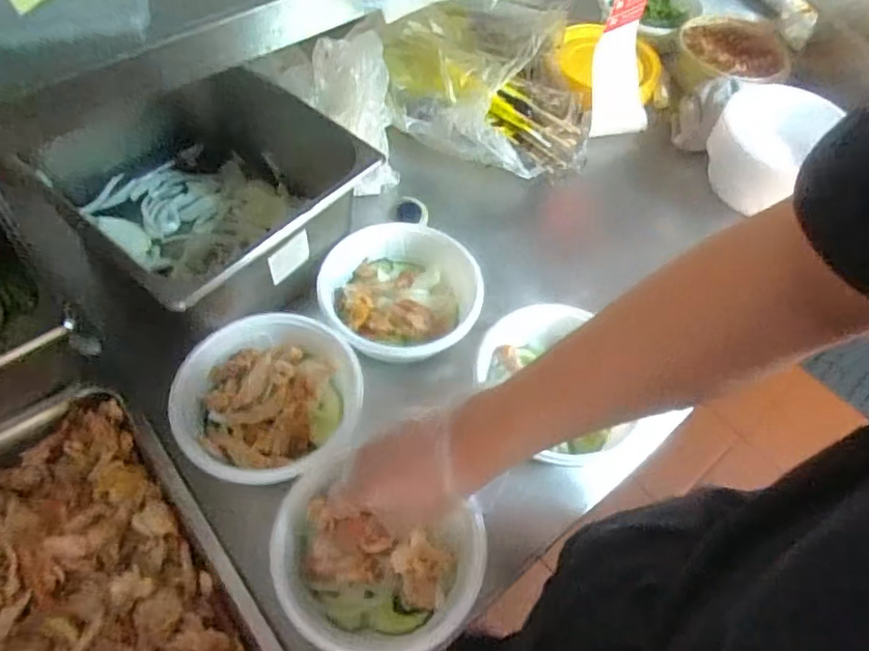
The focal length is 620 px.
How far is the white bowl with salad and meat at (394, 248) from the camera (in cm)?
66.8
